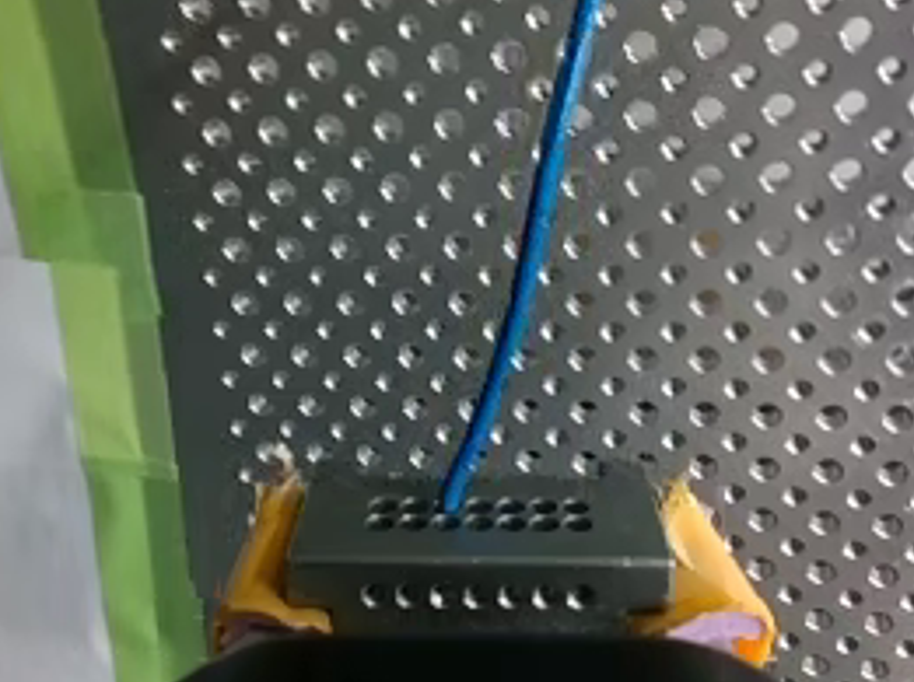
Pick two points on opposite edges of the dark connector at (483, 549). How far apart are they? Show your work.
Real size ≈ 4.1 cm
Endpoints: (292, 549), (667, 549)
Size in the image = 667 - 292 = 375 px
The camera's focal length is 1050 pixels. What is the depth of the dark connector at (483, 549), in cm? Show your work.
Depth = focal length · real size / size in the image = 1050 · 4.1 / 375 = 11.5 cm
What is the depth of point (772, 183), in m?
0.323
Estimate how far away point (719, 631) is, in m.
0.114
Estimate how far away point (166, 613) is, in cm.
44.2
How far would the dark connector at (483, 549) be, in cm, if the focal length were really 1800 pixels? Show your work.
Depth = focal length · real size / size in the image = 1800 · 4.1 / 375 = 19.7 cm
